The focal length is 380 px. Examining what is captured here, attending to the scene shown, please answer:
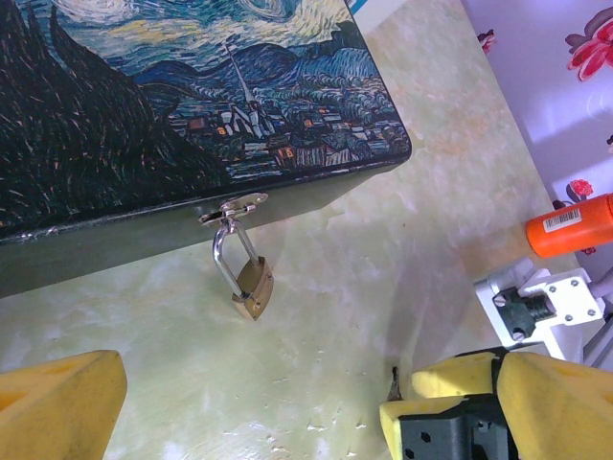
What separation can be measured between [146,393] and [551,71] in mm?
698

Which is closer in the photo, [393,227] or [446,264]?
[393,227]

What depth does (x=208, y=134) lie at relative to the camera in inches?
5.86

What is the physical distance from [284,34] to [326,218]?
0.439ft

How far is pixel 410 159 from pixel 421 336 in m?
0.17

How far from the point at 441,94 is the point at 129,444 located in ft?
1.52

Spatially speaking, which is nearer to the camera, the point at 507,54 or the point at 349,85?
the point at 349,85

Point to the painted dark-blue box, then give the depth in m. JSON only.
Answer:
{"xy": [144, 115], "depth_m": 0.136}

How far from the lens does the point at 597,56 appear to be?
21.31 inches

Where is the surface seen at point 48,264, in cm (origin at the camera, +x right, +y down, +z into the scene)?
(-9.5, 1.3, 13.7)

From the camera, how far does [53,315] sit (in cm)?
17.2

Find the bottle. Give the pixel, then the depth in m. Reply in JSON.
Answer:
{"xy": [576, 225], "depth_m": 0.423}

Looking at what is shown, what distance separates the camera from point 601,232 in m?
0.41

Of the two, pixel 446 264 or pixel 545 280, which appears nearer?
pixel 545 280

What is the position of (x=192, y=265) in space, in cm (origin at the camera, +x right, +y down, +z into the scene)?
(-6.6, 2.1, 21.7)

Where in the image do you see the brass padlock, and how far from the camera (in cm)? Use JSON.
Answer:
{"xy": [251, 289], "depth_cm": 20.5}

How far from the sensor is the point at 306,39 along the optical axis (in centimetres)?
20.3

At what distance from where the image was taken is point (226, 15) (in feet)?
0.57

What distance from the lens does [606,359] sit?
48.1 cm

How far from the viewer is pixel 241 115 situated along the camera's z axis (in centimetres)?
16.2
